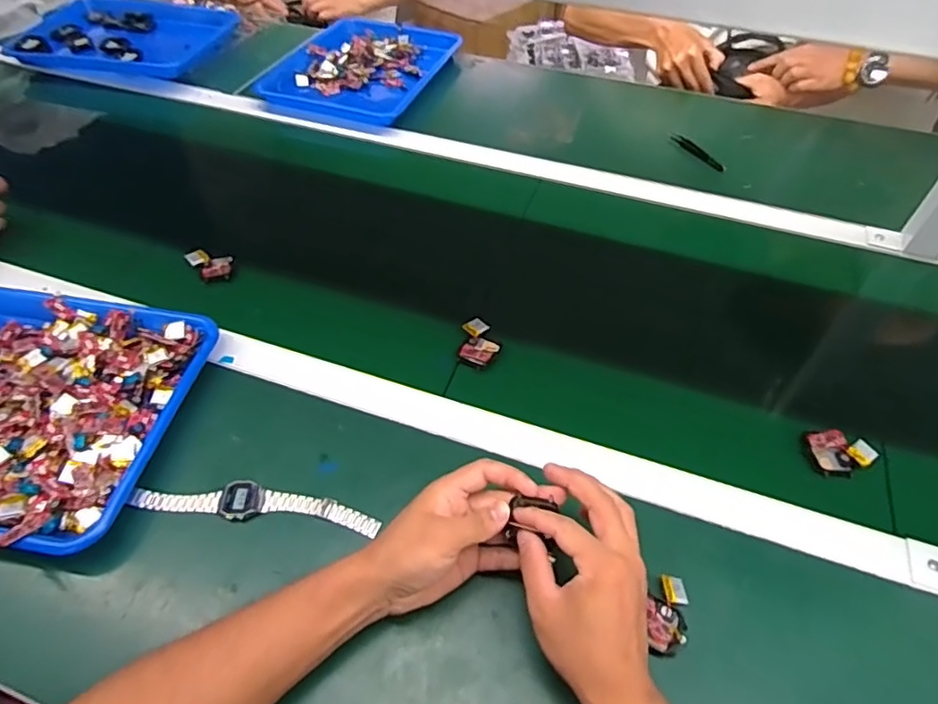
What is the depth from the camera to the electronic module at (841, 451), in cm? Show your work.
Edge pixels: (807, 451), (879, 452)
Physical size across the view ≈ 6.6 cm
Apparent size = √((879 − 807)² + (452 − 451)²) = 72 px
Focal length ≈ 590 px
Distance = focal length × physical size / apparent size = 590 × 6.6 / 72 = 54.1 cm
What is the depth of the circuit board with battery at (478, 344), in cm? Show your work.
Edge pixels: (478, 317), (478, 368)
Physical size across the view ≈ 5.3 cm
Apparent size = 368 − 317 = 51 px
Distance = focal length × physical size / apparent size = 590 × 5.3 / 51 = 61.3 cm
